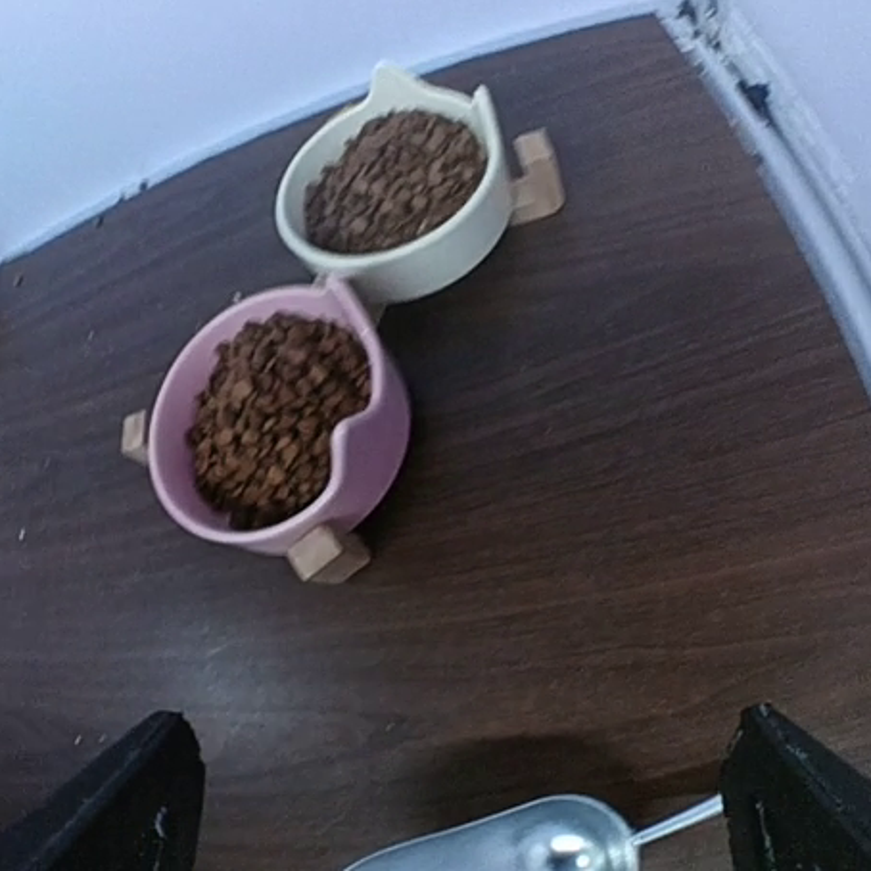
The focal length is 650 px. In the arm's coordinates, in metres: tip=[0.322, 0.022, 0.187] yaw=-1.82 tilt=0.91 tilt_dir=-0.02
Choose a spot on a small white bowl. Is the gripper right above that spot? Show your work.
Small white bowl: pixel (417, 267)
Where the gripper would land: (583, 723)
Offset right in the picture ≈ -0.057 m
Offset up in the picture ≈ 0.207 m
Picture right, in the arm's axes = (cos(yaw), sin(yaw)) = (cos(-1.82), sin(-1.82)) = (-0.247, -0.969)
Picture up, in the arm's axes = (-sin(yaw), cos(yaw)) = (0.969, -0.247)
Move = offset right * picture right + offset up * picture up = -0.057 * (-0.247, -0.969) + 0.207 * (0.969, -0.247) = (0.215, 0.004) m
Goal = tip + move = (0.322, 0.022) + (0.215, 0.004) = (0.537, 0.026) m
Length of the move = sqrt(0.215^2 + 0.004^2) = 0.215 m
Lined up (within 0.02 m)? 0.215 >= 0.02, so no
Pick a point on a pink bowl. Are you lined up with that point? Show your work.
Pink bowl: pixel (367, 440)
Where the gripper would land: (583, 723)
Offset right in the picture ≈ -0.072 m
Offset up in the picture ≈ 0.112 m
Picture right, in the arm's axes = (cos(yaw), sin(yaw)) = (cos(-1.82), sin(-1.82)) = (-0.247, -0.969)
Picture up, in the arm's axes = (-sin(yaw), cos(yaw)) = (0.969, -0.247)
Move = offset right * picture right + offset up * picture up = -0.072 * (-0.247, -0.969) + 0.112 * (0.969, -0.247) = (0.126, 0.042) m
Goal = tip + move = (0.322, 0.022) + (0.126, 0.042) = (0.448, 0.064) m
Length of the move = sqrt(0.126^2 + 0.042^2) = 0.133 m
Lined up (within 0.02 m)? 0.133 >= 0.02, so no
